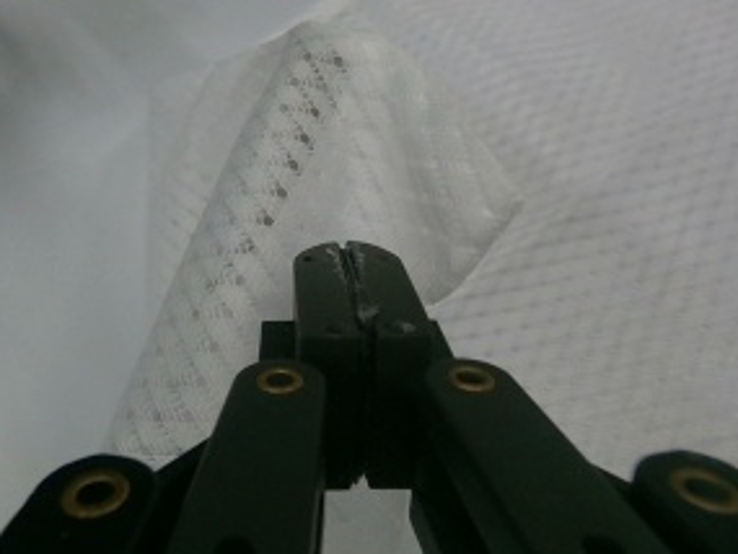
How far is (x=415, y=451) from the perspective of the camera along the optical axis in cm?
8.0

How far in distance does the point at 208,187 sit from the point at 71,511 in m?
0.156

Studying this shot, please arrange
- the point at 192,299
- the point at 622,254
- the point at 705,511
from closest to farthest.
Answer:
the point at 705,511
the point at 192,299
the point at 622,254

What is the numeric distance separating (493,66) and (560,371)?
115mm

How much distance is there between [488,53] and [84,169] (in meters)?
0.162

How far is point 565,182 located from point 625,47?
62 mm

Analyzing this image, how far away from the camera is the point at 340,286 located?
92 millimetres

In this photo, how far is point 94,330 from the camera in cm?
18.0

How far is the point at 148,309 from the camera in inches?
7.15

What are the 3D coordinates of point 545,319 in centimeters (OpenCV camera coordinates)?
(5.0, 1.2, 16.8)

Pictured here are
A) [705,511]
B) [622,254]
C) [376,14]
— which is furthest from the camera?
[376,14]

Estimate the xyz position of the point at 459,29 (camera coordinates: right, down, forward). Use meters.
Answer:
(0.034, -0.096, 0.221)

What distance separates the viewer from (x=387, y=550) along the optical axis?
134mm

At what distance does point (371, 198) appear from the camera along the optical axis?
0.423 feet

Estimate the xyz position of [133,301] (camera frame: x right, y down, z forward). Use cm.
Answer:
(-8.0, 0.8, 18.4)

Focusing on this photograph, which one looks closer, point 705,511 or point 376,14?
point 705,511

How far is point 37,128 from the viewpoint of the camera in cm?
22.6

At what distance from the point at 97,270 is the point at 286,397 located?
150 millimetres

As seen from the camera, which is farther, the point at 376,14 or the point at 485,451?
the point at 376,14

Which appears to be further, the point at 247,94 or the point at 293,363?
the point at 247,94

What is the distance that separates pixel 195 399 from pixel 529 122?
14.3cm

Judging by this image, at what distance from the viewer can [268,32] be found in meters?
0.233

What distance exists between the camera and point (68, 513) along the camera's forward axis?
2.04 inches
